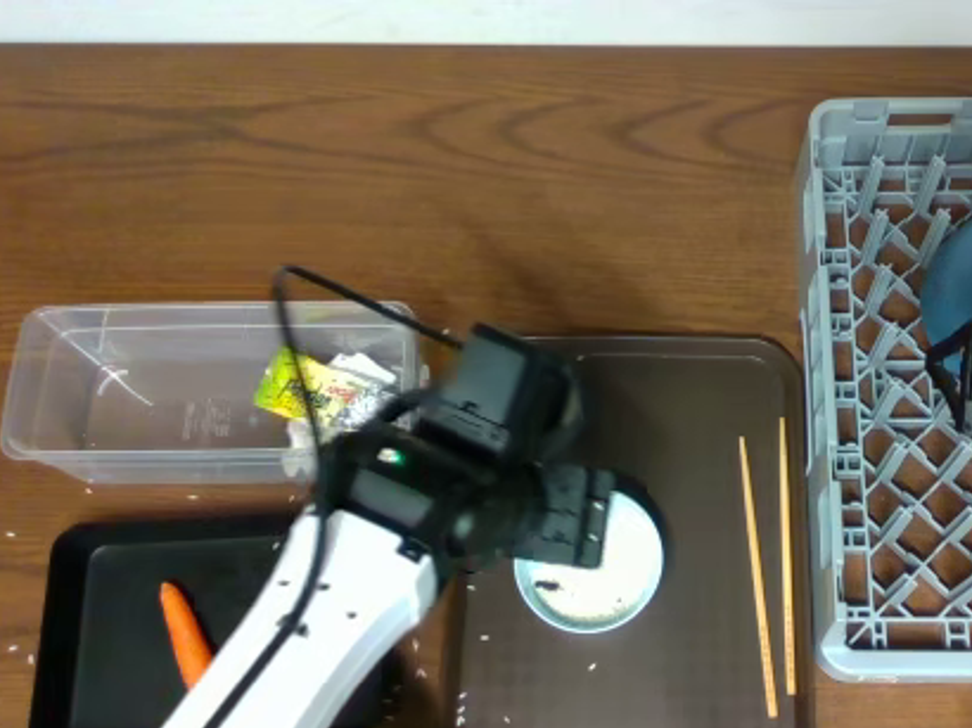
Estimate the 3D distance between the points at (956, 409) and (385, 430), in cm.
31.8
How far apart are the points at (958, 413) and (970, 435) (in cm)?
1.4
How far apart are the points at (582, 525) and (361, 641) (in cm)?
21.8
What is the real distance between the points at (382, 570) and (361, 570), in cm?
1.0
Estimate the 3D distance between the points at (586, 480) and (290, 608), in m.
0.245
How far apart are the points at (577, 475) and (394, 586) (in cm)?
21.3
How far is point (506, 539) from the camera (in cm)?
64.7
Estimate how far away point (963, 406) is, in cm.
60.7
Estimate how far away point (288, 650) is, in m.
0.461
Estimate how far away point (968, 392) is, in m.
0.602
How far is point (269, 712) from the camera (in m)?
0.447
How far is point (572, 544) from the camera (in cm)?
68.1
